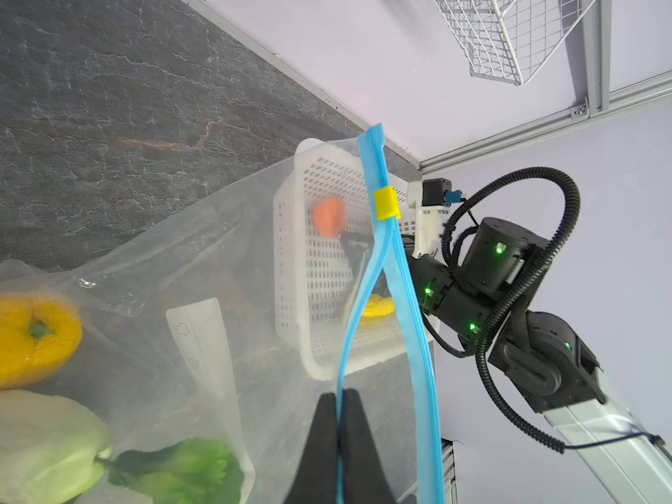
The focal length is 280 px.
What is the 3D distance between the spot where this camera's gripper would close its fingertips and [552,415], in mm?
295

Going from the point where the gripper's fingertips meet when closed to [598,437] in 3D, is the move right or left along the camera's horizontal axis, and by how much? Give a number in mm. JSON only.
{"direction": "right", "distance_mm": 241}

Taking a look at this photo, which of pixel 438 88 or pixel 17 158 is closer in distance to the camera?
pixel 17 158

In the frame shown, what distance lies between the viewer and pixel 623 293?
1.914ft

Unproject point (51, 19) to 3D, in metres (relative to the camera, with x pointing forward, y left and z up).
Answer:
(0.254, 0.261, 0.199)

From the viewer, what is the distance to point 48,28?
0.826ft

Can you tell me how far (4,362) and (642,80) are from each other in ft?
3.206

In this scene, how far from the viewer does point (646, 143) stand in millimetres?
574

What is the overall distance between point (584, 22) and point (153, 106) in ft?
1.927

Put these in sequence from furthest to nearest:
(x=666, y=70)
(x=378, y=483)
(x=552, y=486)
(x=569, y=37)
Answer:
(x=552, y=486) > (x=666, y=70) > (x=569, y=37) > (x=378, y=483)

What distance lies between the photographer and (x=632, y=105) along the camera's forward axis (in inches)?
22.80

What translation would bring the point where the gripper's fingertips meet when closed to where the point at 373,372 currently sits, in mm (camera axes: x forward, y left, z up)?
(454, -73, -166)

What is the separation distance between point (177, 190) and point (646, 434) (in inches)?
20.19

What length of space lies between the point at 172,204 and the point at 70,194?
84 mm

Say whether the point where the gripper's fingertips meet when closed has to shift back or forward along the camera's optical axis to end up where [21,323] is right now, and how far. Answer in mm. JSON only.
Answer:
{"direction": "forward", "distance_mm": 104}

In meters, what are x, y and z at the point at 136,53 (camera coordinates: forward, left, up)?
(0.303, 0.217, 0.202)

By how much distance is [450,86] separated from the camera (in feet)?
1.859

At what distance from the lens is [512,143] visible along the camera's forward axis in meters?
0.713

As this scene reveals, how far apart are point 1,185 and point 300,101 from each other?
38.2 cm

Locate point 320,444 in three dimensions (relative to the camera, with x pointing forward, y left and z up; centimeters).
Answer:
(7.1, 0.4, -4.5)

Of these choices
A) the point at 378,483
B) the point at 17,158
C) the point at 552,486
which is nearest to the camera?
the point at 378,483

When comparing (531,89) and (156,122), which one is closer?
(156,122)

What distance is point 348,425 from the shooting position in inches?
3.05

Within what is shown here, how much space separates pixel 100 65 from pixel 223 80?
13.6cm

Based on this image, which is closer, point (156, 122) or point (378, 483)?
point (378, 483)

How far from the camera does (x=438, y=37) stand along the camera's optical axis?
457mm

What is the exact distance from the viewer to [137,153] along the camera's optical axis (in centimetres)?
29.4
